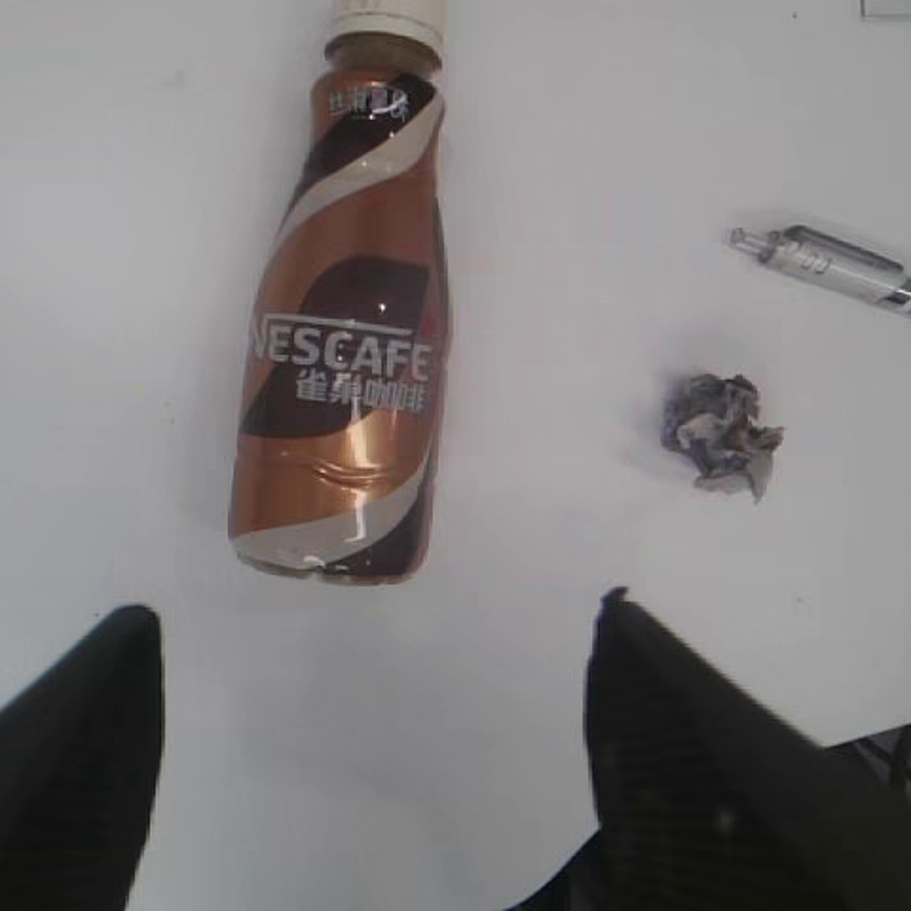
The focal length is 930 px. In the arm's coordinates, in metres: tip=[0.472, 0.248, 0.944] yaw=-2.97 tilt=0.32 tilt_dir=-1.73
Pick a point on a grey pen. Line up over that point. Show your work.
Grey pen: pixel (805, 255)
Going straight down, the gripper lands at: (318, 517)
Gap right in the picture ≈ 0.159 m
Gap up in the picture ≈ 0.076 m
Picture right, in the arm's axes = (cos(yaw), sin(yaw)) = (cos(-2.97), sin(-2.97)) = (-0.985, -0.171)
Picture up, in the arm's axes = (-sin(yaw), cos(yaw)) = (0.171, -0.985)
Move = gap right * picture right + gap up * picture up = 0.159 * (-0.985, -0.171) + 0.076 * (0.171, -0.985) = (-0.144, -0.102) m
Goal = tip + move = (0.472, 0.248) + (-0.144, -0.102) = (0.328, 0.146) m
Length of the move = sqrt((-0.144)^2 + (-0.102)^2) = 0.176 m
Lined up before moving (within 0.02 m)? 0.176 >= 0.02, so no
